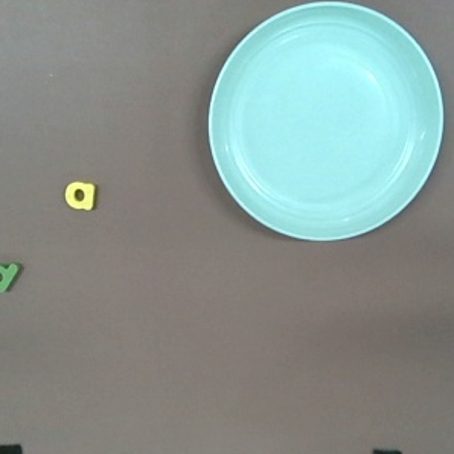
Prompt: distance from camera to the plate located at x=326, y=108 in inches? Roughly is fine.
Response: It's about 20 inches away.

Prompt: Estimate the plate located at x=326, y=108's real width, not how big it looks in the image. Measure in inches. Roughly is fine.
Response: My estimate is 8 inches.

